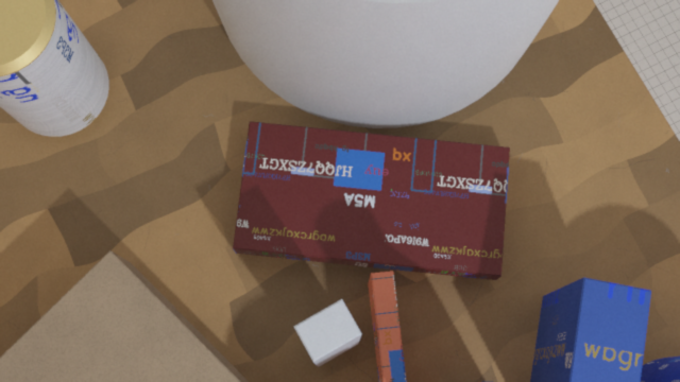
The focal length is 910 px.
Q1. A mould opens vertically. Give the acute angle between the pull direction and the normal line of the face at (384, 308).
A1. About 0°.

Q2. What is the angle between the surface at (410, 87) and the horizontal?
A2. About 89°.

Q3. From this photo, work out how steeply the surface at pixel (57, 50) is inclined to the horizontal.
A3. About 90°.

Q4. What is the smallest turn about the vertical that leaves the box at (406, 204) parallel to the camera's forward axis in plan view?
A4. About 84°.

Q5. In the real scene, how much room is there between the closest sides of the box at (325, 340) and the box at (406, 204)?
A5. About 31 mm.

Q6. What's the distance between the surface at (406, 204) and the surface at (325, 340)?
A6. About 129 mm.

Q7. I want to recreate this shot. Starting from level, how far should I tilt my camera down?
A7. About 78°.

